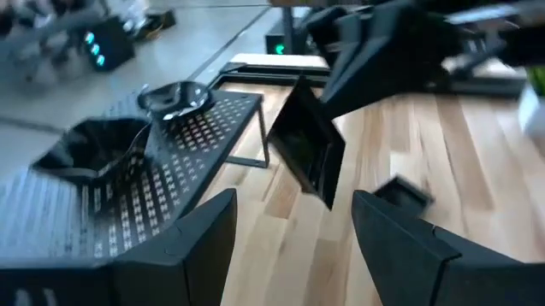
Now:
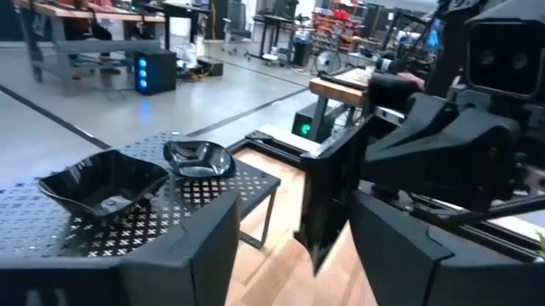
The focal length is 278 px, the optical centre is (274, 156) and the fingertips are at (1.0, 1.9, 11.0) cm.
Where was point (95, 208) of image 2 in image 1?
[94, 174]
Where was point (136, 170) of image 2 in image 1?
[116, 130]
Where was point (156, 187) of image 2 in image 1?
[141, 138]
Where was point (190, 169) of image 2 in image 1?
[171, 113]
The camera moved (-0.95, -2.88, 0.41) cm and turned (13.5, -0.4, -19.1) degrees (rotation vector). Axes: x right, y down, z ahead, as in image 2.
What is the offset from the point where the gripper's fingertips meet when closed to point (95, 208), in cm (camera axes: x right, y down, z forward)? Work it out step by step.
Match in image 1: (94, 174)
Lens distortion: small
Corrected for the turn = (94, 174) rotated by (-13.5, 0.4, 19.1) degrees = (87, 179)
Disparity in y = 179 - 208 = -29 px
Pixels from centre = 179 - 156 = 23 px
Depth = (focal length · move down - pixels from centre · move ahead) / disparity = (278 · (-2.88) - 23 · 0.41) / (-29) = (-800.64 - 9.43) / (-29) = -810.07 / (-29) = 27.9 cm
Right of the camera ≈ -18.2 cm
Down from the camera ≈ 5.3 cm
From the fingertips = (right, down, depth) - fingertips = (-18.2, 5.3, 27.9) - (1.0, 1.9, 11.0) = (-19.2, 3.4, 16.9) cm
Is that point where the fingertips would close? no
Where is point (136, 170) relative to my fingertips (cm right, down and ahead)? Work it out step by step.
Match in image 1: (116, 130)
Lens distortion: small
Corrected for the turn = (116, 130) rotated by (-13.5, 0.4, 19.1) degrees = (127, 145)
Disparity in y = 145 - 170 = -25 px
Pixels from centre = 145 - 156 = -11 px
Depth = (focal length · move down - pixels from centre · move ahead) / disparity = (278 · (-2.88) - (-11) · 0.41) / (-25) = (-800.64 - (-4.51)) / (-25) = -796.13 / (-25) = 31.8 cm
Right of the camera ≈ -15.9 cm
Down from the camera ≈ 1.7 cm
From the fingertips = (right, down, depth) - fingertips = (-15.9, 1.7, 31.8) - (1.0, 1.9, 11.0) = (-16.9, -0.2, 20.8) cm
Is that point where the fingertips would close? no
